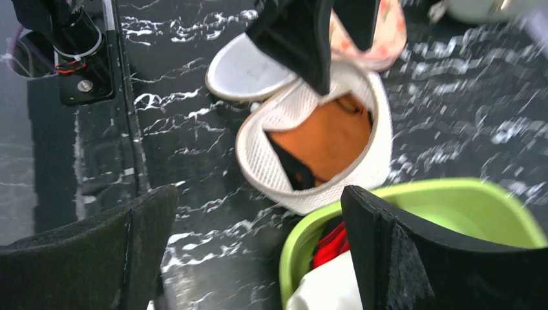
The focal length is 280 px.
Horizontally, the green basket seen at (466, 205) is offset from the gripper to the right.
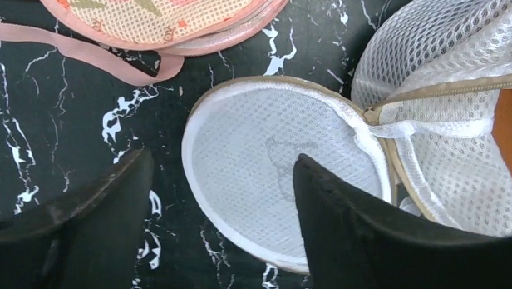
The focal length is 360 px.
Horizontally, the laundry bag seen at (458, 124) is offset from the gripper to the right.
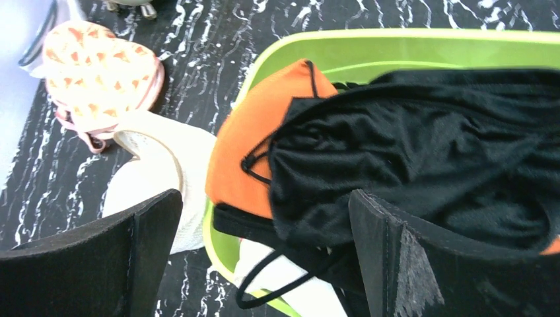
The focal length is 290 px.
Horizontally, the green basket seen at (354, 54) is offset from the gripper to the right.
